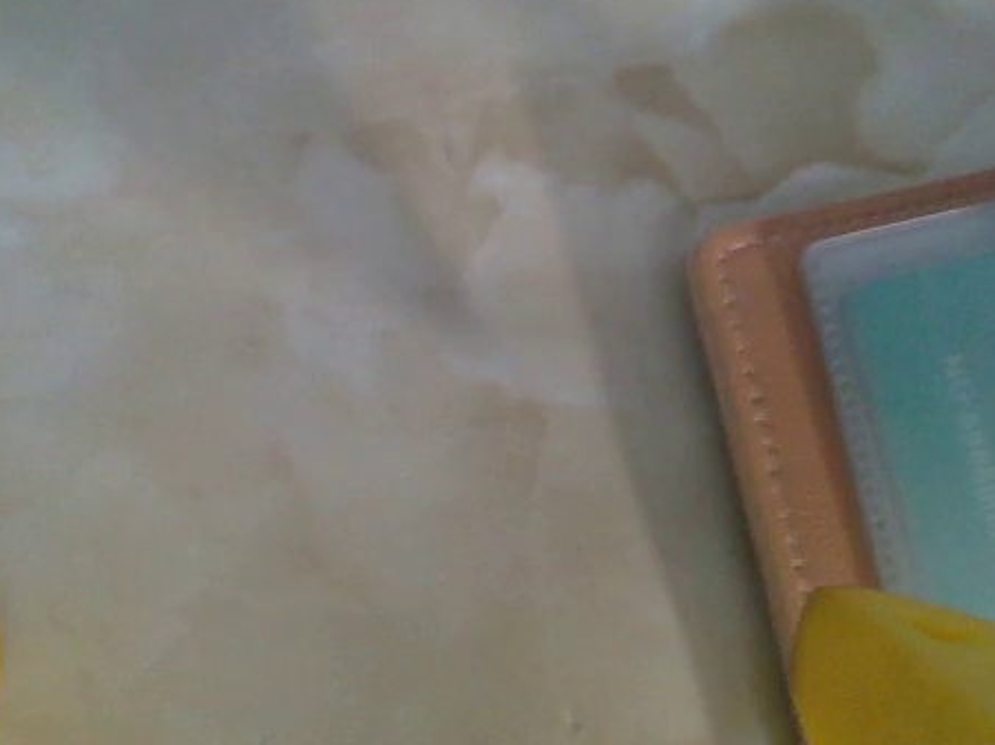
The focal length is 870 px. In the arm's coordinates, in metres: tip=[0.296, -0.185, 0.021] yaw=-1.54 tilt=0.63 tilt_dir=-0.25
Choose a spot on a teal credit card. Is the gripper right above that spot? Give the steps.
Teal credit card: pixel (967, 357)
Going straight down, the gripper lands at: (378, 613)
Gap right in the image ≈ 0.072 m
Gap up in the image ≈ 0.030 m
Image right, in the arm's axes = (cos(yaw), sin(yaw)) = (cos(-1.54), sin(-1.54)) = (0.031, -1.000)
Image up, in the arm's axes = (-sin(yaw), cos(yaw)) = (1.000, 0.031)
Move = gap right × image right + gap up × image up = 0.072 × (0.031, -1.000) + 0.030 × (1.000, 0.031) = (0.032, -0.071) m
New position = tip + move = (0.296, -0.185) + (0.032, -0.071) = (0.328, -0.256) m
Distance to move = √(0.032² + (-0.071)²) = 0.078 m
Lined up (within 0.02 m)? 0.078 ≥ 0.02, so no
